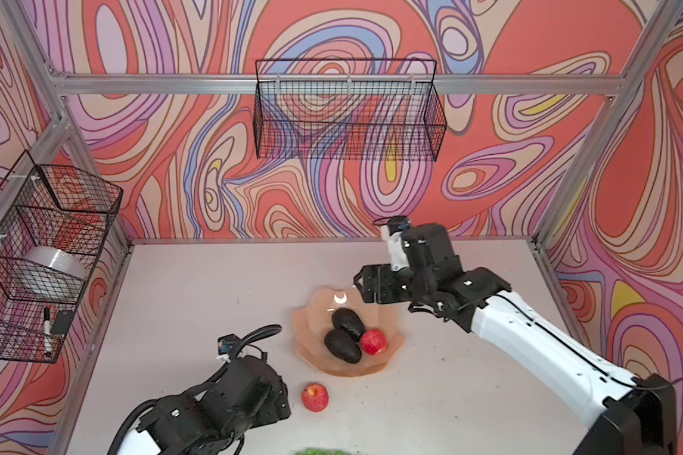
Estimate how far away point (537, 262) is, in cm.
122.7
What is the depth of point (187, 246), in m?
1.282
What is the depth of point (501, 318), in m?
0.544
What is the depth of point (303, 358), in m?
0.931
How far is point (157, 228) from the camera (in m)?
1.240
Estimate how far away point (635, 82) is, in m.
0.908
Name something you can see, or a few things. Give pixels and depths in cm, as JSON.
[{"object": "aluminium frame post", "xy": [621, 97], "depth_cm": 93.4}, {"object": "silver tape roll", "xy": [70, 262], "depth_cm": 74.8}]
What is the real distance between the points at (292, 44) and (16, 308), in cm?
72.3
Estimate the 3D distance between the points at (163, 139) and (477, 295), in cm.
81.9
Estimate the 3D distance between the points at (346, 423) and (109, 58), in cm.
89.7
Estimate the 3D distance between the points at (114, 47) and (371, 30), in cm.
51.5
